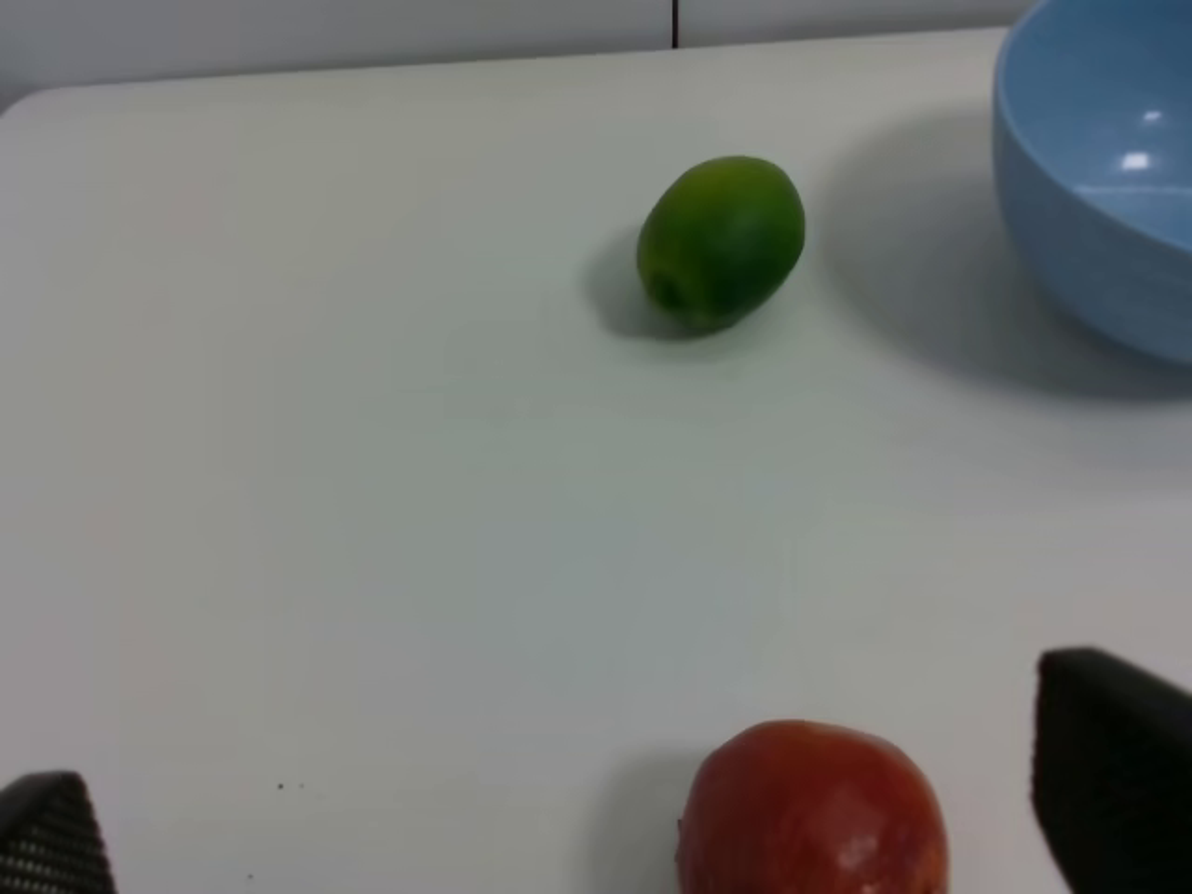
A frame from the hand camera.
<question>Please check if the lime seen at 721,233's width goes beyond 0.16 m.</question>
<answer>no</answer>
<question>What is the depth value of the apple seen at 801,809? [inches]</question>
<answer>11.6 in</answer>
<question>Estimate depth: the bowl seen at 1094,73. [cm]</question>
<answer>49.0 cm</answer>
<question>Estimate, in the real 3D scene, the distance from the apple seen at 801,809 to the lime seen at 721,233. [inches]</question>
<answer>9.1 in</answer>
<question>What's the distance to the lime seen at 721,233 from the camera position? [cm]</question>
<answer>44.3 cm</answer>
